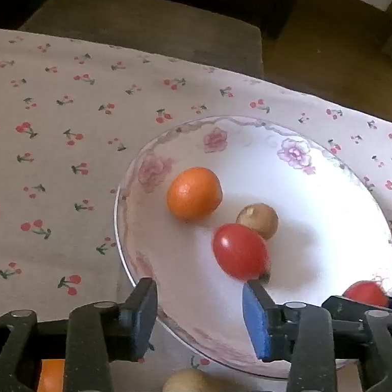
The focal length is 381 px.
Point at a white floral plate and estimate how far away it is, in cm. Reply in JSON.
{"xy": [335, 193], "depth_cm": 27.4}
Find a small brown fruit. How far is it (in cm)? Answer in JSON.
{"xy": [258, 220], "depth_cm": 23.3}
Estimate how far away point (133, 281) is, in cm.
18.0
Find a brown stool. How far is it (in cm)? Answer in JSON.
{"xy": [153, 20], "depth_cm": 41.4}
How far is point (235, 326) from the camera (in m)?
0.208
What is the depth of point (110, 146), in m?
0.273
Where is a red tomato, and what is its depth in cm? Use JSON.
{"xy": [240, 251], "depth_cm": 21.1}
